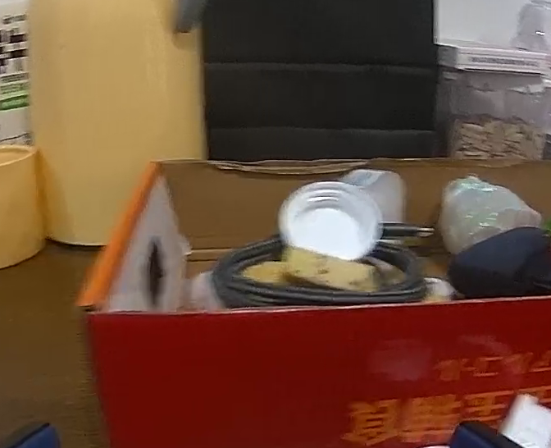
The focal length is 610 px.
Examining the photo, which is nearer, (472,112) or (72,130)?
(72,130)

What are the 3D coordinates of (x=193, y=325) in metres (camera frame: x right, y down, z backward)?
(-0.026, 0.031, -0.188)

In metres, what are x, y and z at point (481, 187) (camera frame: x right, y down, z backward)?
(0.137, -0.026, -0.392)

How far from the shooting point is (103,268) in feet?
0.722

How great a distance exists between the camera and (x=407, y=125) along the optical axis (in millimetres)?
580

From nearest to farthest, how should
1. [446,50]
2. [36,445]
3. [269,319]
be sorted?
[36,445]
[269,319]
[446,50]

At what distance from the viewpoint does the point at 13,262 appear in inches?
16.53

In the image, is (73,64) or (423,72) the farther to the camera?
(423,72)

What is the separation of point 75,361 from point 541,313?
0.725 feet

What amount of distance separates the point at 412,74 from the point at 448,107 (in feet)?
0.190

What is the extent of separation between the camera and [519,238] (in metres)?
0.336

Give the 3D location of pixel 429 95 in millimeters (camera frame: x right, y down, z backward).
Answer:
(148, -125, -572)

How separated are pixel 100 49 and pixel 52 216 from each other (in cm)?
13.4

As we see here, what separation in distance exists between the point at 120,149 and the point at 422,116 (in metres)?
0.297

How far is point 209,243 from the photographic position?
418 millimetres

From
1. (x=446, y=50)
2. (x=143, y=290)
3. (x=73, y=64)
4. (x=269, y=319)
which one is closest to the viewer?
(x=269, y=319)

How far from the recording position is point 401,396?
0.203 meters

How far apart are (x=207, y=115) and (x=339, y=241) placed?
34.3 centimetres

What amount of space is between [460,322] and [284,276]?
75 mm

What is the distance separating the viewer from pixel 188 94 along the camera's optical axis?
45.4 centimetres

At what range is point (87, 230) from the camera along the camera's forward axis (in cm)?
44.3

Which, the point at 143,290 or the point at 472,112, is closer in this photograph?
the point at 143,290

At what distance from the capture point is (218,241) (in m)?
0.418
